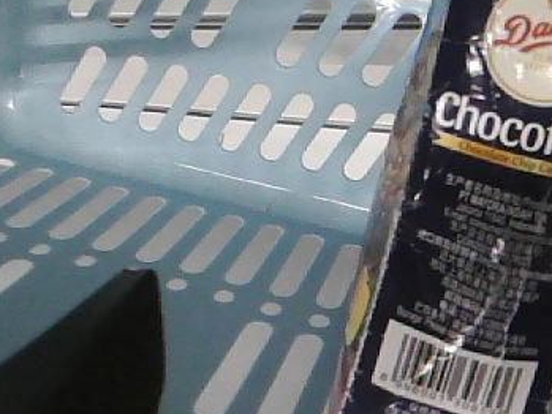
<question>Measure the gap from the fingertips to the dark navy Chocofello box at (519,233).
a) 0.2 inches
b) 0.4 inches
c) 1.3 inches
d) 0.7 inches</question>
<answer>c) 1.3 inches</answer>
